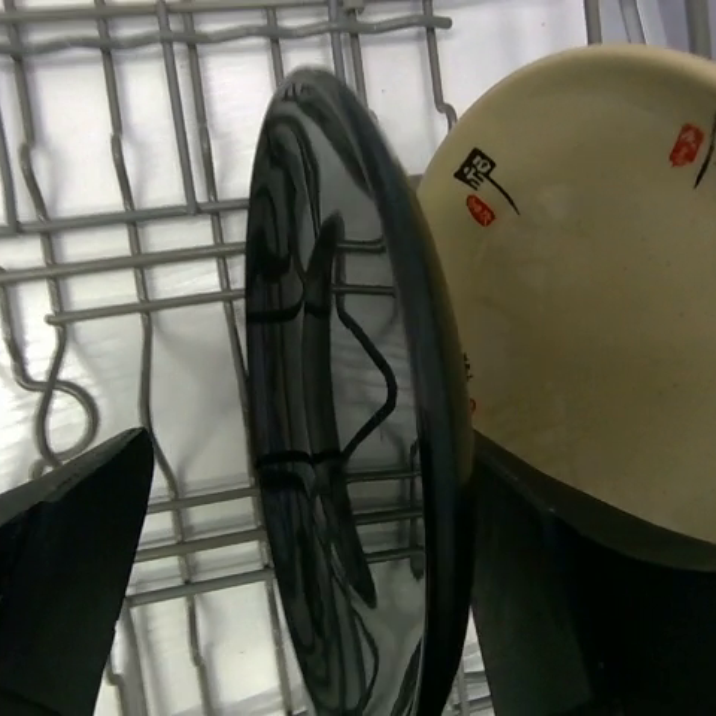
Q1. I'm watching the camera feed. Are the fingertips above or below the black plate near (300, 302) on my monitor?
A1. below

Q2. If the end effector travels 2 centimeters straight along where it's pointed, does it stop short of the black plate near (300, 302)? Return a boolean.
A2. true

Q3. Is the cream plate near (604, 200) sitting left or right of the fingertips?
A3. right

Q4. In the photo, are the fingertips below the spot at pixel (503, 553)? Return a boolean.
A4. false

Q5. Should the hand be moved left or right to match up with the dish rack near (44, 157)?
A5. left

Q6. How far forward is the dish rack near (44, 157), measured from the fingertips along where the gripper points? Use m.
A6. roughly 0.098 meters

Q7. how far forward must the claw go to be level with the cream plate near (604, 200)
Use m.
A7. roughly 0.038 meters

